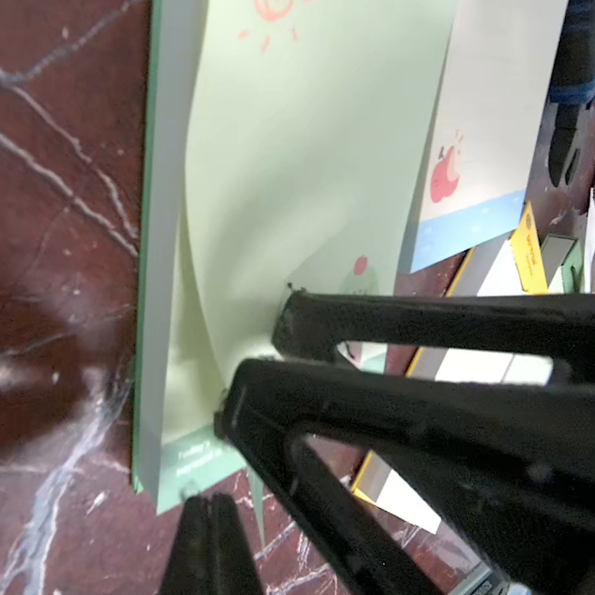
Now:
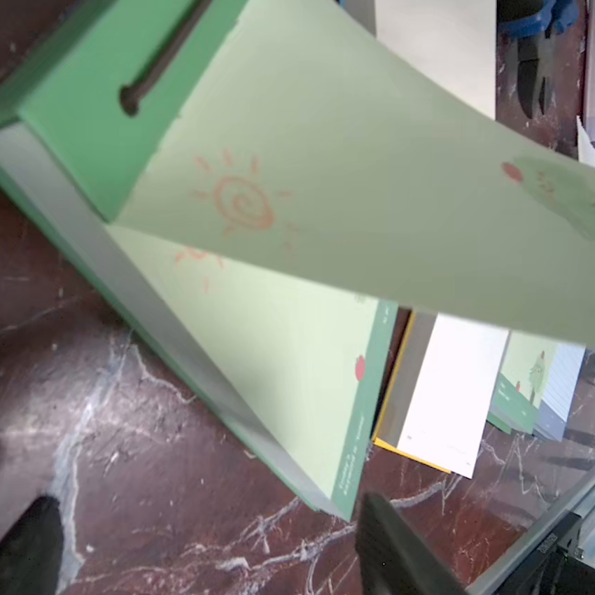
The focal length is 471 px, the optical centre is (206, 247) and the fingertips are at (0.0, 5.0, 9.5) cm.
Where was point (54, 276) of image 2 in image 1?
[69, 299]
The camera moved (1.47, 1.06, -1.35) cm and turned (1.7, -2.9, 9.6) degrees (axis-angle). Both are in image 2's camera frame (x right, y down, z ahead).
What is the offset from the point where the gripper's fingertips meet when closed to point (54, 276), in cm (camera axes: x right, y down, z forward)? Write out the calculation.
Match in image 1: (69, 299)
Lens distortion: small
Without the rotation = (69, 299) rotated by (-1.7, 2.9, -9.6) degrees = (105, 332)
Disparity in y = 332 − 276 = 56 px
Pixels from centre = 332 − 247 = 85 px
Depth = (focal length × move down − pixels from centre × move ahead) / disparity = (471 × 1.06 − 85 × (-1.35)) / 56 = (499.26 − (-114.75)) / 56 = 614.01 / 56 = 11.0 cm
Right of the camera = (x − centre x) × depth / focal length = (54 − 206) × 11.0 / 471 = -3.5 cm
Down from the camera = (y − centre y) × depth / focal length = (276 − 247) × 11.0 / 471 = 0.7 cm
From the fingertips = (right, down, depth) − fingertips = (-3.5, 0.7, 11.0) − (0.0, 5.0, 9.5) = (-3.5, -4.3, 1.5) cm
Between the fingers? no
